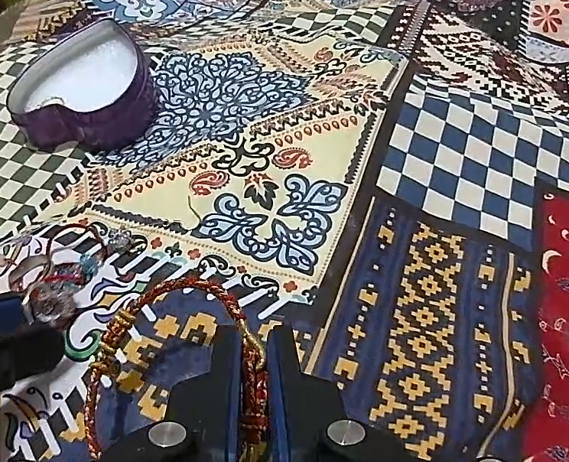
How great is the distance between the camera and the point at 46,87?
0.282 metres

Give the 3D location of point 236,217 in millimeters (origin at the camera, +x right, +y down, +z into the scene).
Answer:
(-20, -6, 195)

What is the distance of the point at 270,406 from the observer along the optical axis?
8.9 cm

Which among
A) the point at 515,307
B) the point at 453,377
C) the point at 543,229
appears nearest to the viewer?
the point at 453,377

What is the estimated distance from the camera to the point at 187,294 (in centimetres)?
16.8

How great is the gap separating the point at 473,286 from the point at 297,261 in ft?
0.254

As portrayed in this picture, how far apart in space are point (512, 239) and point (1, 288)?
0.229 meters

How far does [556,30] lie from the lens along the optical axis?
45.7 cm

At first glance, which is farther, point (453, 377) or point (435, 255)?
point (435, 255)

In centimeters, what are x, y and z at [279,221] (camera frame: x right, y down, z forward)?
(-0.2, -0.4, 19.7)

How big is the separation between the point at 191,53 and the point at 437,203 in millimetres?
203

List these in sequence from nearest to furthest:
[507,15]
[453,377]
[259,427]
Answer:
[259,427]
[453,377]
[507,15]

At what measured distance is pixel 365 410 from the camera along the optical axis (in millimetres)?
139

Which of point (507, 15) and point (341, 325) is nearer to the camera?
point (341, 325)

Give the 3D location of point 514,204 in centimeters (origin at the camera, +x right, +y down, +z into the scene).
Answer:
(11.7, -1.3, 22.0)

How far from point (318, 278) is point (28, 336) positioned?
10.6cm

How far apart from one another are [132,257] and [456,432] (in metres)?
0.136

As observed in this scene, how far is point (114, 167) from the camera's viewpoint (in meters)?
0.262

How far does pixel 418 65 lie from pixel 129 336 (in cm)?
27.8

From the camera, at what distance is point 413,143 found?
0.757 ft

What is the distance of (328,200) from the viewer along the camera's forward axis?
0.667 ft

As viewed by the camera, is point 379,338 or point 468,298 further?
point 468,298

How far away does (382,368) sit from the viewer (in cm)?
15.1
